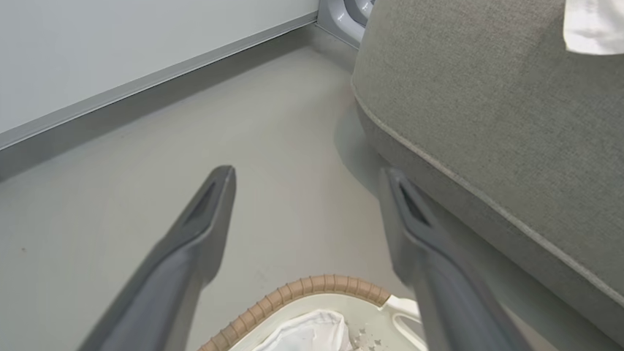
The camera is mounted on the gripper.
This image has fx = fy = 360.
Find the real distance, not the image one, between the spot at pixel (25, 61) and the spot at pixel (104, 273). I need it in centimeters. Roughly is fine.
23
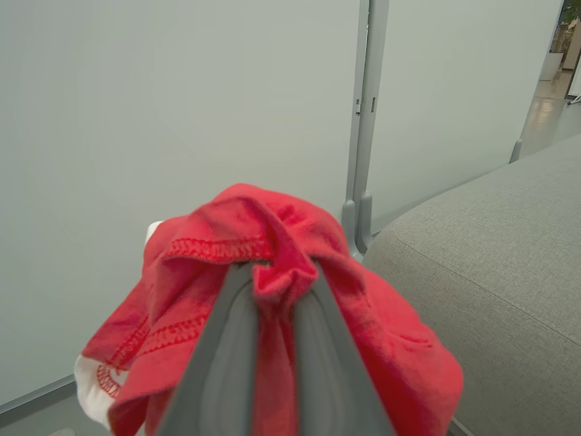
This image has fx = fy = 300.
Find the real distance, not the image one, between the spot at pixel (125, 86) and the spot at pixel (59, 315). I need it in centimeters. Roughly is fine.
42
